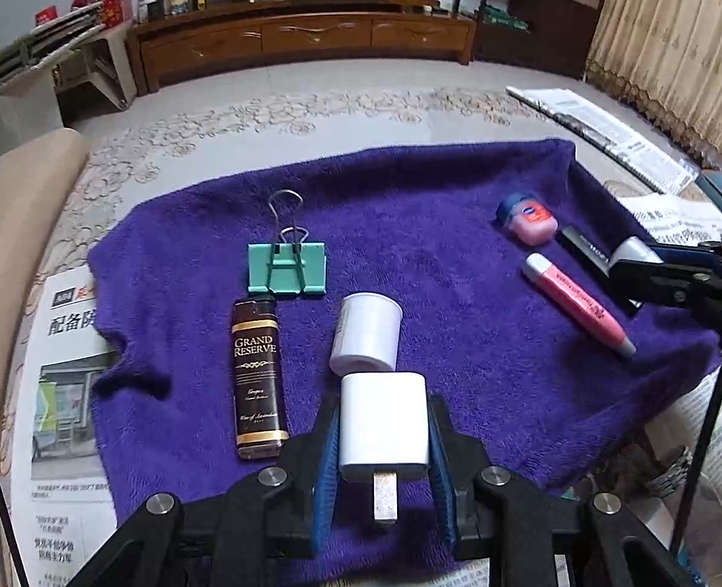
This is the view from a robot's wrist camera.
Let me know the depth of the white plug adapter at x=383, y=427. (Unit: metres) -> Around 0.099 m.
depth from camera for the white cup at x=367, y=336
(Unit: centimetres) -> Roughly 15.4 cm from the viewpoint.
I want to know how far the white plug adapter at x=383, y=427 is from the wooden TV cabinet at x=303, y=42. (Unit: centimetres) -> Roughly 199.0 cm in a straight line.
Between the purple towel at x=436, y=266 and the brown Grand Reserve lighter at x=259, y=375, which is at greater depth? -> The purple towel, I'd say.
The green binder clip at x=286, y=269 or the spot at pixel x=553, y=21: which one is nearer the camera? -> Closer: the green binder clip at x=286, y=269
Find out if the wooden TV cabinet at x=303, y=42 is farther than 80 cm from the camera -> Yes
